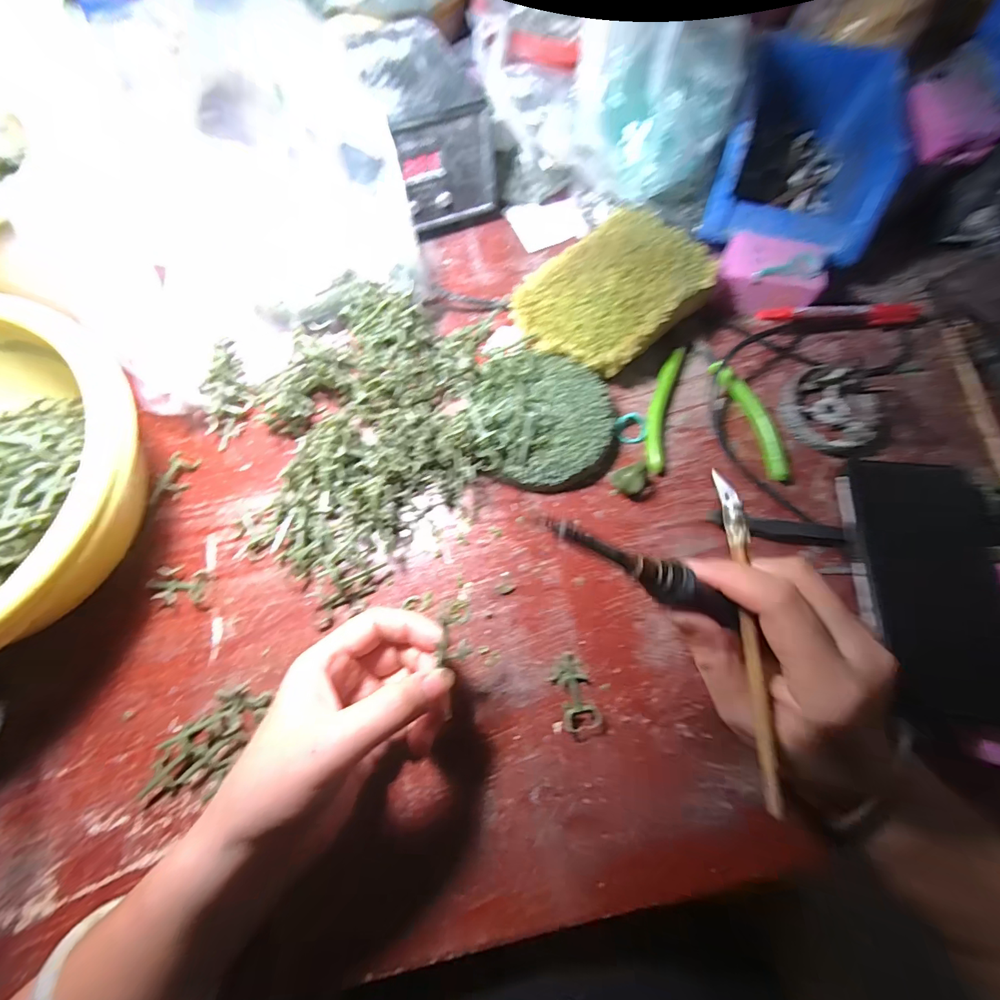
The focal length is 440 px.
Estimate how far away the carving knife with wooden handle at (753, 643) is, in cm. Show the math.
Opposite edges: (726, 480), (782, 819)
Real span ≈ 16.5 cm
Span in pixels = √((782 - 726)² + (819 - 480)²) = 344 px
Depth = focal length × real span / span in pixels = 440 × 16.5 / 344 = 21.1 cm
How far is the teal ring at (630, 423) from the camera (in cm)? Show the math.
Opposite edges: (629, 412), (629, 444)
Real span ≈ 2.4 cm
Span in pixels = 444 - 412 = 32 px
Depth = focal length × real span / span in pixels = 440 × 2.4 / 32 = 33.0 cm
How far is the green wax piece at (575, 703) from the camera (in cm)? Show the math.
Opposite edges: (560, 657), (587, 736)
Real span ≈ 5.1 cm
Span in pixels = √((587 - 560)² + (736 - 657)²) = 83 px
Depth = focal length × real span / span in pixels = 440 × 5.1 / 83 = 27.0 cm
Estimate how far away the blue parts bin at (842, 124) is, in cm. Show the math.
Opposite edges: (892, 50), (828, 266)
Real span ≈ 18.5 cm
Span in pixels = √((892 - 828)² + (266 - 50)²) = 225 px
Depth = focal length × real span / span in pixels = 440 × 18.5 / 225 = 36.2 cm
